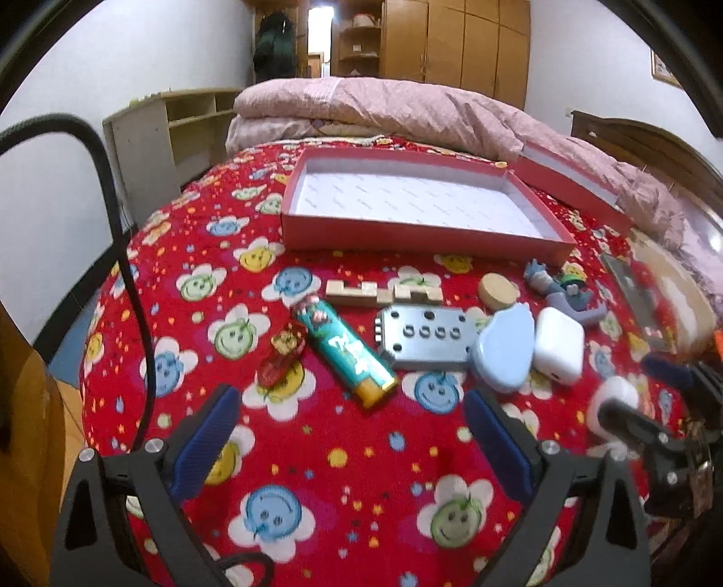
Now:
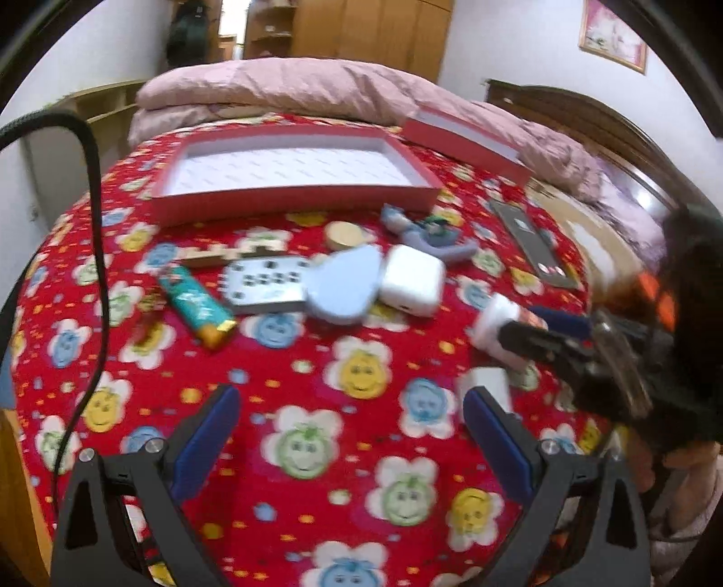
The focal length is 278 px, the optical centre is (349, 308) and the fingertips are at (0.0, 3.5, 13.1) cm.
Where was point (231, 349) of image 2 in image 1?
[391, 410]
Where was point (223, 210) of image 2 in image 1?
[368, 241]
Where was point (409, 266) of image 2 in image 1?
[561, 333]
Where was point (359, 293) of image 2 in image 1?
[522, 360]
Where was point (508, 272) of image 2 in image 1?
[625, 336]
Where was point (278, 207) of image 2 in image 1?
[422, 246]
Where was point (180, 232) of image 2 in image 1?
[314, 258]
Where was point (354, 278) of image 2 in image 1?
[517, 342]
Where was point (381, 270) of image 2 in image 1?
[535, 333]
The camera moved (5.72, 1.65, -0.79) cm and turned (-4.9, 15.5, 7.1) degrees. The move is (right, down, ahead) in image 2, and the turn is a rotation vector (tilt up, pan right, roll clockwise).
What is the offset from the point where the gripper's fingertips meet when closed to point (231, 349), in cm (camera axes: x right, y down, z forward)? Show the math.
In image 1: (391, 410)
Lens distortion: too large to triangulate
Estimated depth ≈ 14.8 cm
Right of the camera ≈ -6.8 cm
Down from the camera ≈ 2.3 cm
Offset = (right, down, depth) − fingertips = (-6.8, 2.3, 14.8) − (0.0, 3.5, 13.1) = (-6.8, -1.2, 1.7) cm
Would the fingertips close on that exact spot? no
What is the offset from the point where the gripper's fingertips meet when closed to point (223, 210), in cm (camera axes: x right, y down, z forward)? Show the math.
In image 1: (368, 241)
Lens distortion: too large to triangulate
Estimated depth ≈ 20.3 cm
Right of the camera ≈ -10.5 cm
Down from the camera ≈ -8.2 cm
Offset = (right, down, depth) − fingertips = (-10.5, -8.2, 20.3) − (0.0, 3.5, 13.1) = (-10.5, -11.7, 7.2) cm
Would the fingertips close on that exact spot? no
